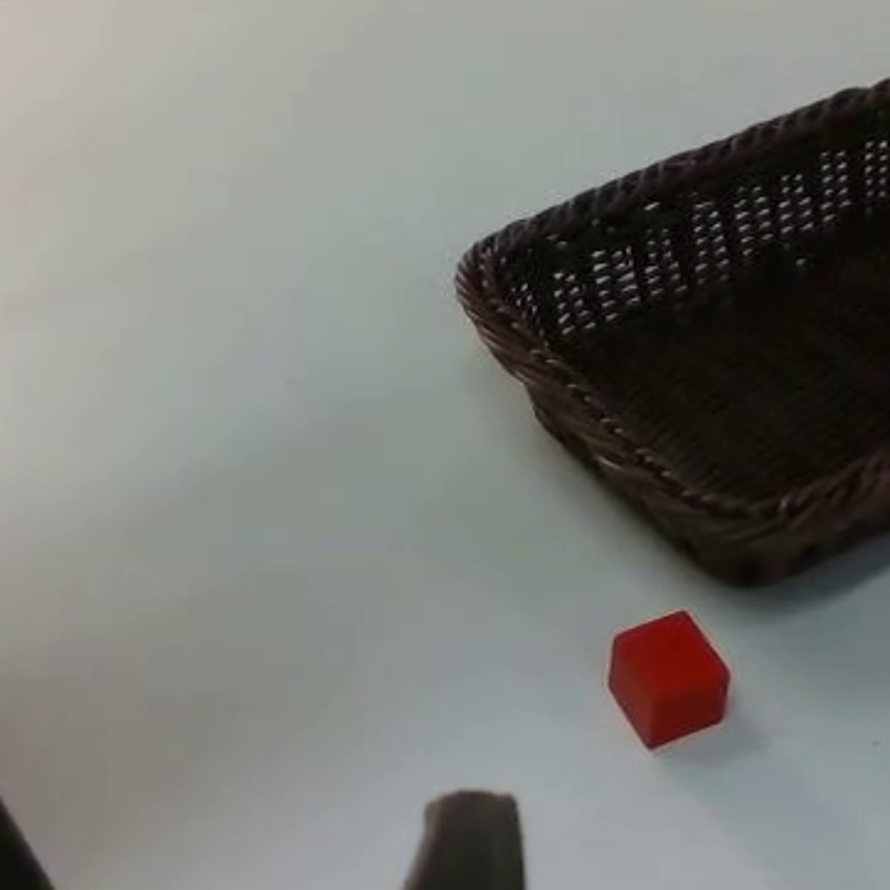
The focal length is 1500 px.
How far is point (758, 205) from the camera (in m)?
0.651
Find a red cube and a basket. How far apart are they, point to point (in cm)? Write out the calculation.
Red cube: pixel (669, 676), depth ≈ 48.9 cm
Basket: pixel (671, 474), depth ≈ 51.7 cm
Gap across the image ≈ 6.6 cm
Depth gap = 51.7 - 48.9 = 2.8 cm
Straight-line distance = sqrt(gap across the image^2 + depth gap^2) = sqrt(6.6^2 + 2.8^2) = 7.2 cm
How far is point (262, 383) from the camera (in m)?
0.649
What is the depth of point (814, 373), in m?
0.622
